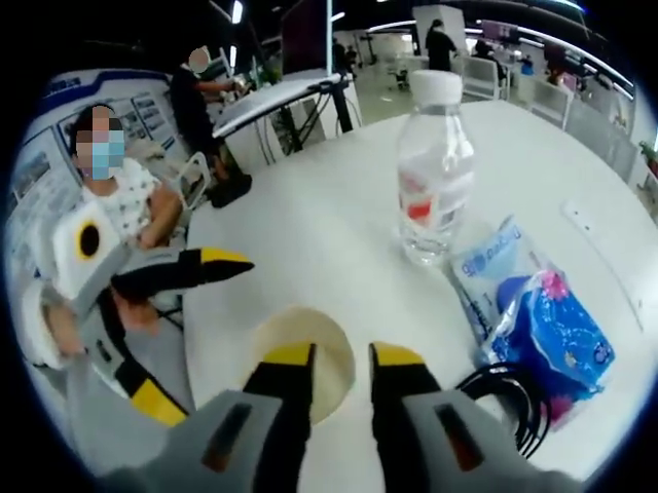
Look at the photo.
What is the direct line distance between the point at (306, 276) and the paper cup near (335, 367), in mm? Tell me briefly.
Looks like 147 millimeters.

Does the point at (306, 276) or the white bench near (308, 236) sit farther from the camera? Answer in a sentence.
That's the white bench near (308, 236).

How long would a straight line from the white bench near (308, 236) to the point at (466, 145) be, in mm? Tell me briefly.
Looks like 211 millimeters.

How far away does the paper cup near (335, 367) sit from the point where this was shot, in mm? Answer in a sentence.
The camera is 99 millimeters from the paper cup near (335, 367).

